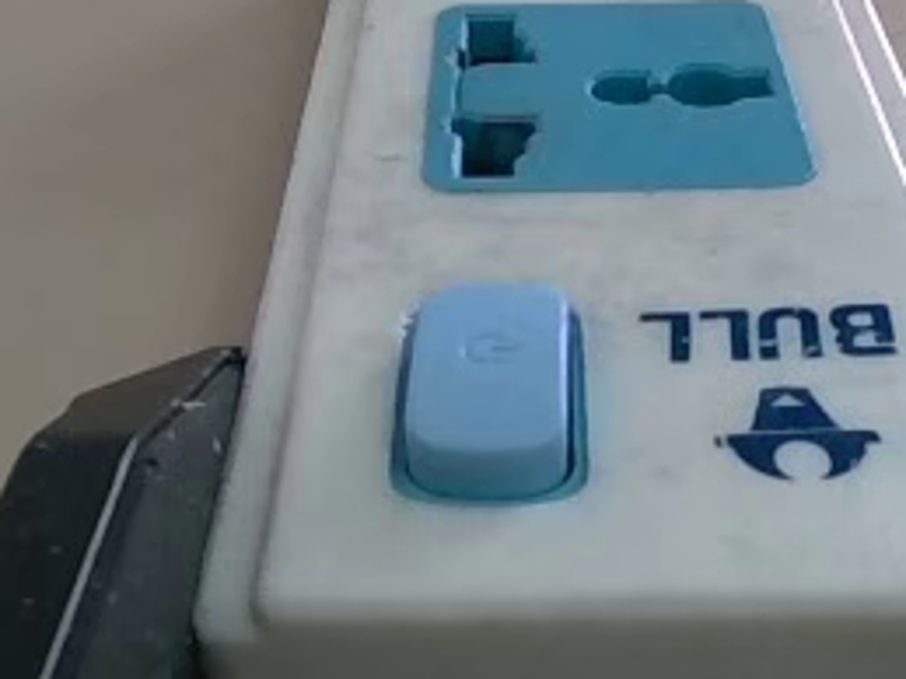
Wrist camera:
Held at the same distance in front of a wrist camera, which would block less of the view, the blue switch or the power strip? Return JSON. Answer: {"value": "the blue switch"}
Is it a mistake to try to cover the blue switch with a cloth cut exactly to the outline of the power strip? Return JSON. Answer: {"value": "no"}
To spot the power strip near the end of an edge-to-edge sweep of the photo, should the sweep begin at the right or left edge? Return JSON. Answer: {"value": "left"}
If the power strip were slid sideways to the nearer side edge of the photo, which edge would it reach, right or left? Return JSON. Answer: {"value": "right"}
